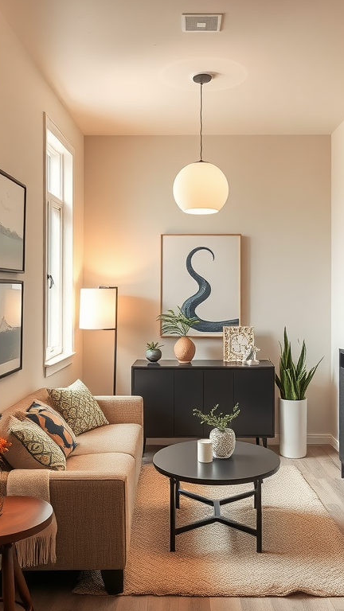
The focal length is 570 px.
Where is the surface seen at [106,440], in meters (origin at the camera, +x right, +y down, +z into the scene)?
(-0.40, 0.82, 3.49)

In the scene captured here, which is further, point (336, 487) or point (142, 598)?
point (336, 487)

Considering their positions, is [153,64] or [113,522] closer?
[113,522]

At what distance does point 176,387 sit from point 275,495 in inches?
49.3

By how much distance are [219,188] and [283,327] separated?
1.78 metres

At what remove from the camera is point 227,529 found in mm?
3207

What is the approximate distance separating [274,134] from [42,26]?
101 inches

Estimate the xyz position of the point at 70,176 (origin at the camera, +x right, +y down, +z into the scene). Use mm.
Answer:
(-823, -1052, 4644)

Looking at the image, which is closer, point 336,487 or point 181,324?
point 336,487

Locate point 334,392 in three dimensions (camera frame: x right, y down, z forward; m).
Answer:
(1.43, 0.76, 4.95)

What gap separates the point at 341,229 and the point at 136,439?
2496 millimetres

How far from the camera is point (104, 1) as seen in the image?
2.75 metres

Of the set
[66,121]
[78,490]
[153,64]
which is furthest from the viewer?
[66,121]

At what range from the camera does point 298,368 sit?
4.66 metres

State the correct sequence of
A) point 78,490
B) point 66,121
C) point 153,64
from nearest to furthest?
point 78,490 → point 153,64 → point 66,121

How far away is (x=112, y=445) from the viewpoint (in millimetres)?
3361

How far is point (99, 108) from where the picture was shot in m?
4.39

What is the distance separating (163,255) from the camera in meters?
5.10

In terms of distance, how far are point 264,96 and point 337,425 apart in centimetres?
278

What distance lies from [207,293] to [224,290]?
16cm

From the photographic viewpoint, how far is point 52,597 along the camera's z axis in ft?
8.39

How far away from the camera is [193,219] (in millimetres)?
5124

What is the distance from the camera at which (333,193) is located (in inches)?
197
